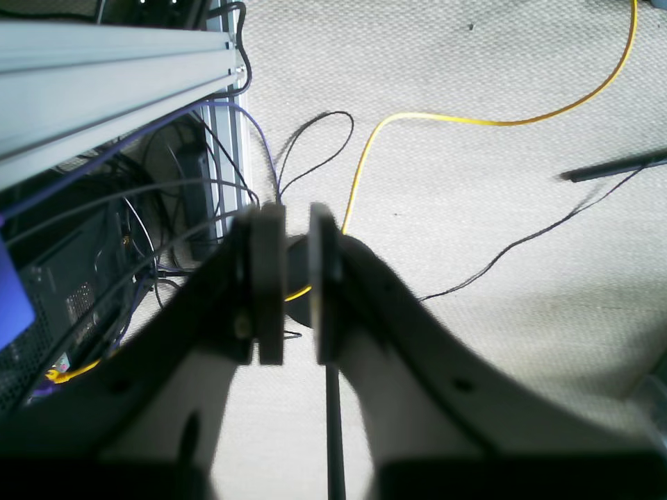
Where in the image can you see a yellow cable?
[472,121]

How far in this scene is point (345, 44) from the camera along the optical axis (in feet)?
1.81

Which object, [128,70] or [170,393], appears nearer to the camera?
[170,393]

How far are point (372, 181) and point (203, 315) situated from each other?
0.60 metres

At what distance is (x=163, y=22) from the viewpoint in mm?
353

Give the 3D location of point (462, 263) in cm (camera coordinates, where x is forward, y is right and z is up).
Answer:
(73.6, 23.6, -2.5)

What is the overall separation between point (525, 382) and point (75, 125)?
96.8 cm

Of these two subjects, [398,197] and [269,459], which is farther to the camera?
[269,459]

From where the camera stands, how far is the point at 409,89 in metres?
0.58

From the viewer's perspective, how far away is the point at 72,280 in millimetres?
474

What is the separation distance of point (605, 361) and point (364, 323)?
0.99 metres

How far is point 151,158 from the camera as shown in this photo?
24.29 inches

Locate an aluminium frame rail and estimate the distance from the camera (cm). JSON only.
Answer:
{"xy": [23, 62], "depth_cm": 13.9}

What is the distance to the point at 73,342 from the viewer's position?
482mm

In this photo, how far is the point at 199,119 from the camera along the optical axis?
1.775 ft

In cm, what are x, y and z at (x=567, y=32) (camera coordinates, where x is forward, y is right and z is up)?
(55.8, 32.0, 30.1)

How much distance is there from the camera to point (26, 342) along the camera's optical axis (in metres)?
0.40

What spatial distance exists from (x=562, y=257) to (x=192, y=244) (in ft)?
2.19

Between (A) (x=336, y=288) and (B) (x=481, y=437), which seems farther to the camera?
(A) (x=336, y=288)
